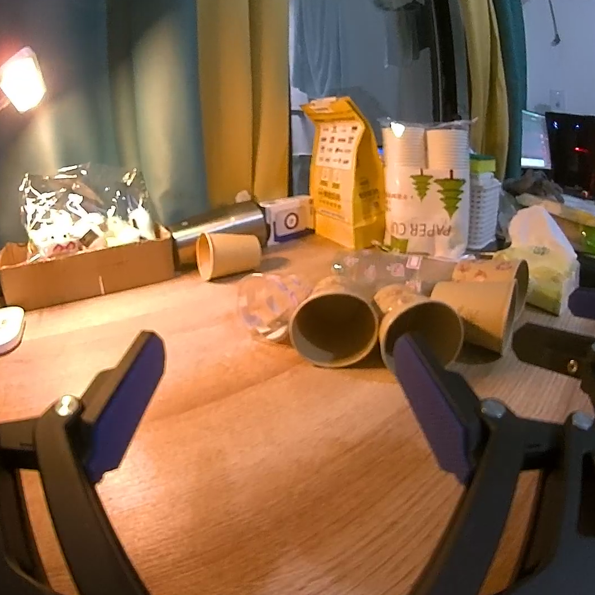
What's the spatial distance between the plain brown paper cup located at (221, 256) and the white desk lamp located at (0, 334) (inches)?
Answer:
Roughly 12.3 inches in a straight line.
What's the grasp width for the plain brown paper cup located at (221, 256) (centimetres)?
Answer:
5.8 centimetres, roughly.
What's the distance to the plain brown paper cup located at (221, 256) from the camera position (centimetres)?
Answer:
I'd estimate 46.9 centimetres.
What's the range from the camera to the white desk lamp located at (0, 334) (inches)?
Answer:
About 11.5 inches from the camera.
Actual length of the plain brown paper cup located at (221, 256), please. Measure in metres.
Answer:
Somewhere around 0.099 metres.
